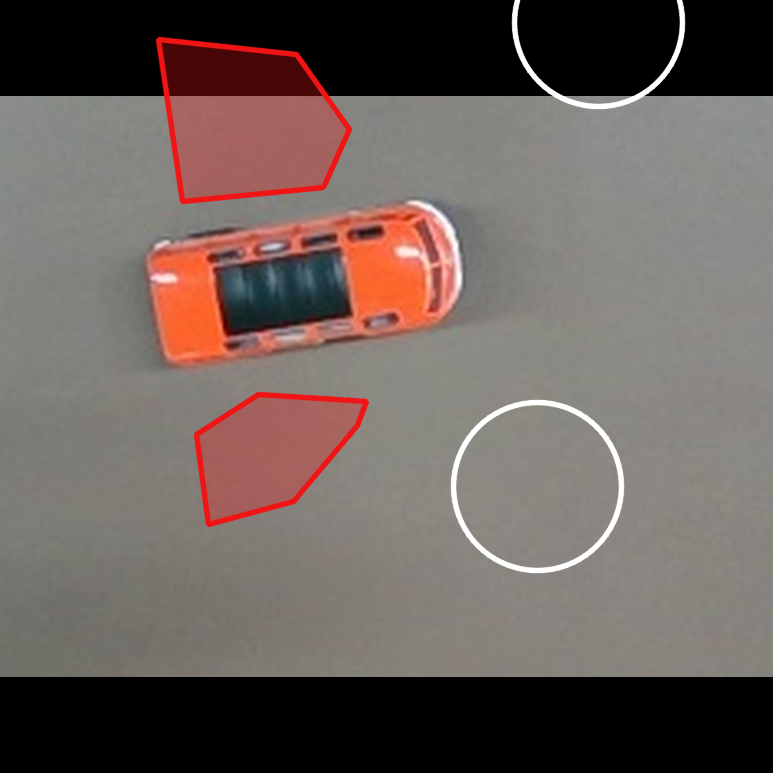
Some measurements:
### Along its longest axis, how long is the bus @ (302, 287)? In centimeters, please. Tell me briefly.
In the real world, the longest dimension of the bus @ (302, 287) is about 12.2 centimetres.

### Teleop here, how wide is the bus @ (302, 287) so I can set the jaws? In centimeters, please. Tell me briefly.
To fit around the bus @ (302, 287), the fingers should spread 4.7 centimetres.

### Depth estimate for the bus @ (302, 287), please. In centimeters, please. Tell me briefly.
The bus @ (302, 287) has a depth from the camera of 48.9 centimetres.

